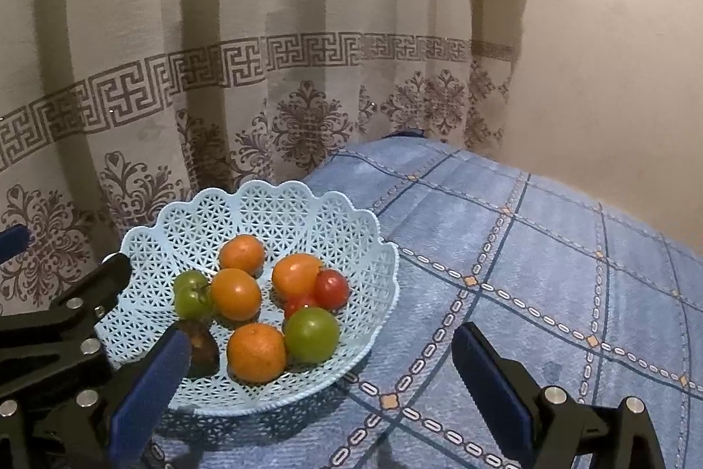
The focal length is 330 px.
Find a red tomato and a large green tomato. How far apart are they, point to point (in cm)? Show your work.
Red tomato: at (330, 292), depth: about 22.1 cm
Large green tomato: at (310, 330), depth: about 18.3 cm
Difference in the image plane: about 2.0 cm
Depth difference = 22.1 - 18.3 = 3.8 cm
Straight-line distance = sqrt(difference in the image plane^2 + depth difference^2) = sqrt(2.0^2 + 3.8^2) = 4.3 cm
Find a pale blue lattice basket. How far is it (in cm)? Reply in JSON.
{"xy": [286, 217], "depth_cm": 29.7}
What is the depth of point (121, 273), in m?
0.134
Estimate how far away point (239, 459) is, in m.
0.154
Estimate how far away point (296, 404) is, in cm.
18.4
